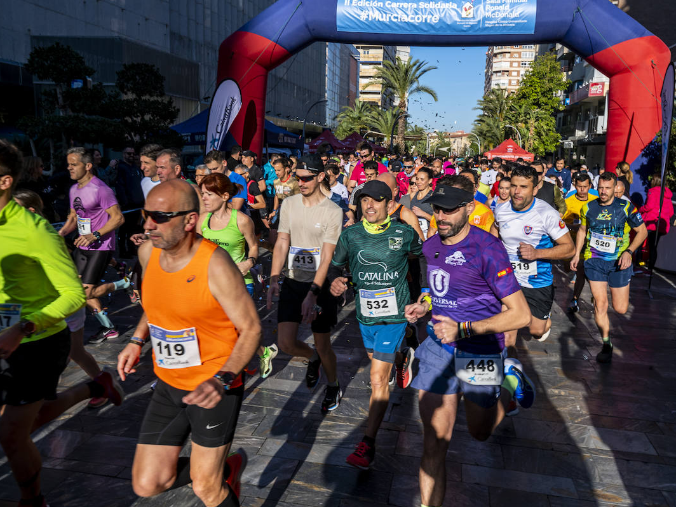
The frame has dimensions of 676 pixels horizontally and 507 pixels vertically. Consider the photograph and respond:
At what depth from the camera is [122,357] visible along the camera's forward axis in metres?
2.83

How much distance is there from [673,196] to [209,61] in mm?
35750

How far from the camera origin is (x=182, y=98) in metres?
30.1

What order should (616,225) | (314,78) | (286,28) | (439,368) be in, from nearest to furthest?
(439,368) → (616,225) → (286,28) → (314,78)

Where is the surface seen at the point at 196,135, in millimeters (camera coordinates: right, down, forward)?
(-4705, -3950, 18358)

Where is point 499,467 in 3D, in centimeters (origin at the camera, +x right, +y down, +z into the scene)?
(112, 148, 383)

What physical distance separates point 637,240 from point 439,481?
4.79 meters

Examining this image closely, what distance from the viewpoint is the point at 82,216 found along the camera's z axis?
5766 mm

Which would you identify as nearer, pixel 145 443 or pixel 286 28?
pixel 145 443

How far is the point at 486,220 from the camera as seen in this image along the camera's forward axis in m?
5.45

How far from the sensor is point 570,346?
6587mm

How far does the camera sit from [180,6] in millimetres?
36989

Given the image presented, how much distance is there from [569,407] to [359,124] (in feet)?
208

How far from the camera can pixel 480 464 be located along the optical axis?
12.7 ft

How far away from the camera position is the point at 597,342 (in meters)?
6.75

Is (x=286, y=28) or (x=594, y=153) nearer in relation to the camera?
(x=286, y=28)

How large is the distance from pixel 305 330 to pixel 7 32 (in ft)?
71.8

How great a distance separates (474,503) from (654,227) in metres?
9.04

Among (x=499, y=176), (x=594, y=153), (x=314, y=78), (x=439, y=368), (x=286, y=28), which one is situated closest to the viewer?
(x=439, y=368)

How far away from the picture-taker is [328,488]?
3.55 meters

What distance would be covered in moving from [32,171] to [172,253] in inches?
219

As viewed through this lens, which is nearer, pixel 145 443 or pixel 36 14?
pixel 145 443

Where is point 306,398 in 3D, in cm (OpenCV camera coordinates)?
(-28, 129, 492)
